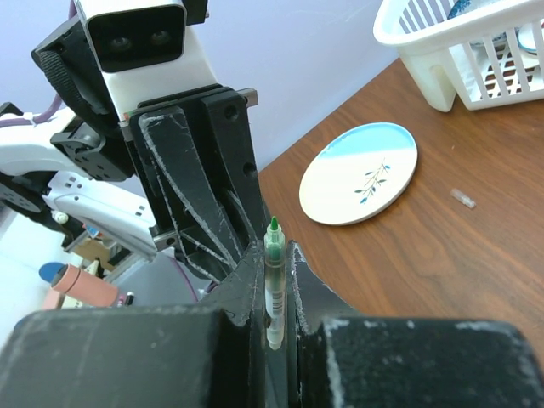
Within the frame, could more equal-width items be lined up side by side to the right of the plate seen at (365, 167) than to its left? No.
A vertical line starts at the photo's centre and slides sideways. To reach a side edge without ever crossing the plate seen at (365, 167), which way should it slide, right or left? Left.
